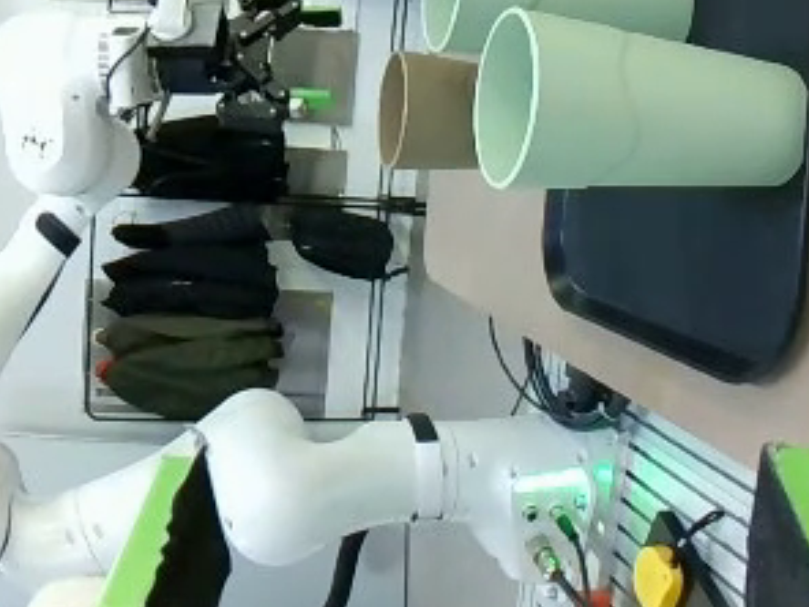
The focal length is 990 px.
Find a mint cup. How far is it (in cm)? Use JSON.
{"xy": [580, 102], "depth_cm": 43.9}
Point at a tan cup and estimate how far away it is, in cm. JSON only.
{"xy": [430, 94], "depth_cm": 66.0}
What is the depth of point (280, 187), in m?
4.044
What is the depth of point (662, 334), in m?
0.623
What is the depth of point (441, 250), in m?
1.132
